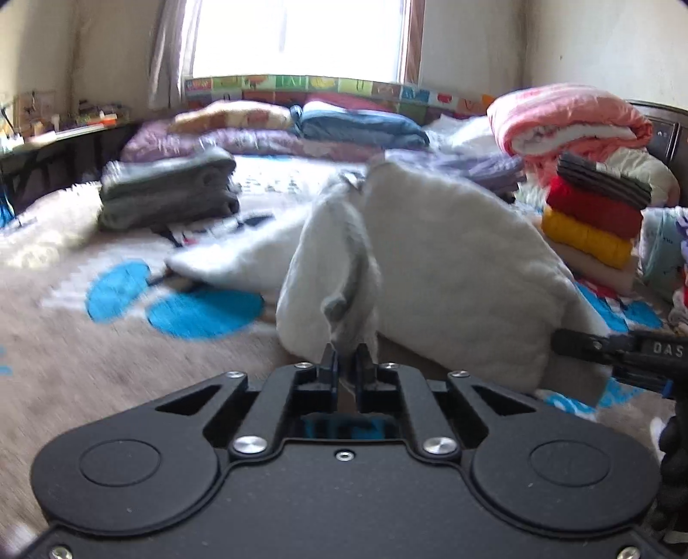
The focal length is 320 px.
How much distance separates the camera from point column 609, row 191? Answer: 0.380 m
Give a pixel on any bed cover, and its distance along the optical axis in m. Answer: column 129, row 365, 0.197 m
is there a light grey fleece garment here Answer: yes
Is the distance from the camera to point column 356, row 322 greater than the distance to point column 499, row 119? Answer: no
